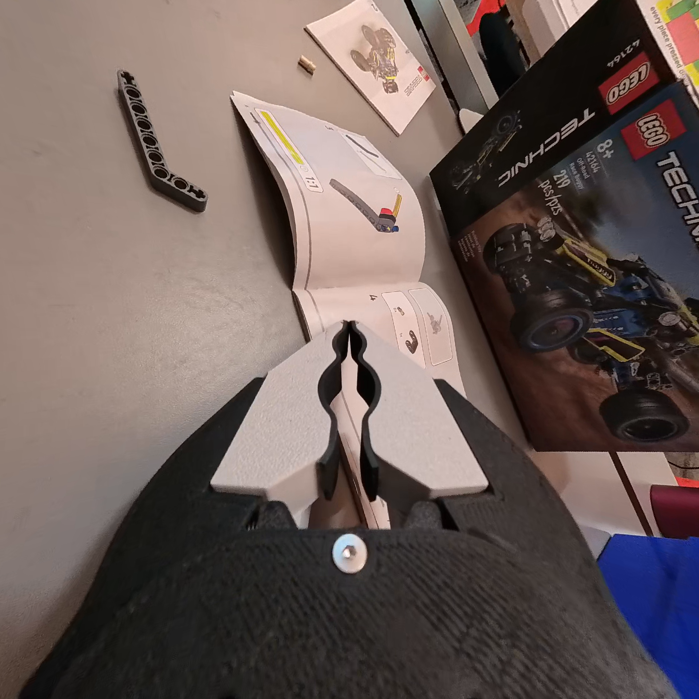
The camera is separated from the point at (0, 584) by 0.080 metres.
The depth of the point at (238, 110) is 0.170 metres.
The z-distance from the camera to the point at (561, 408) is 0.214 metres.
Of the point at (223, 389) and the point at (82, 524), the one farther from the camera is the point at (223, 389).
